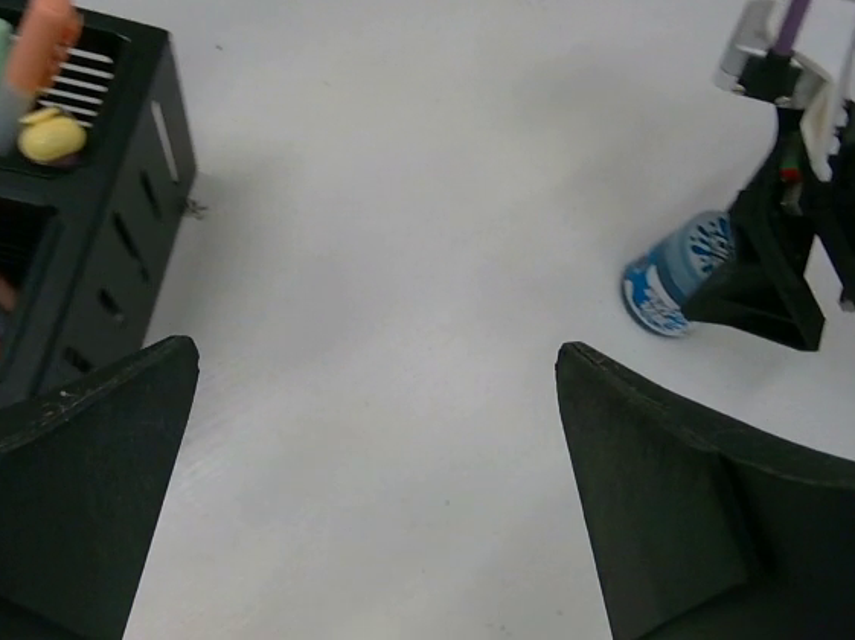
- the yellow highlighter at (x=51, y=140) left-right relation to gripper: left
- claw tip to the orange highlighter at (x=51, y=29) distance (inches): 8.1
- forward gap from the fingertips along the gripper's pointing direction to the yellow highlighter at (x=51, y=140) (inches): 4.6
